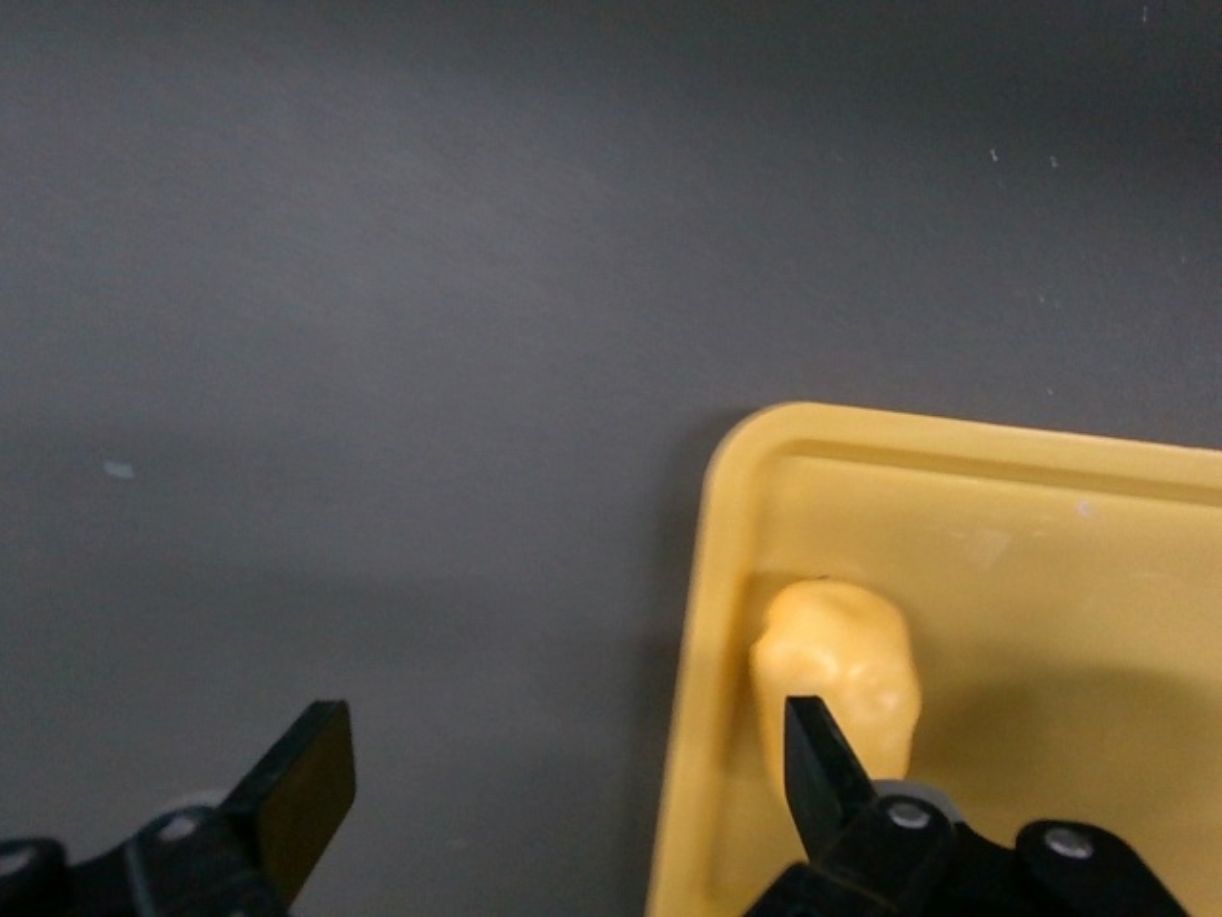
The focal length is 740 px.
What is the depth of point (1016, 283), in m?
0.294
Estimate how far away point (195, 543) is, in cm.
33.6
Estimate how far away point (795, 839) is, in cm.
33.1
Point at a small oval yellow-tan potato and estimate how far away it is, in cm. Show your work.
Pixel: (833, 640)
Endpoints: (756, 695), (913, 670)
Span in the image = √((913 − 756)² + (695 − 670)²) = 159 px
Physical span ≈ 6.3 cm
Depth = focal length × physical span / span in the image = 740 × 6.3 / 159 = 29.3 cm
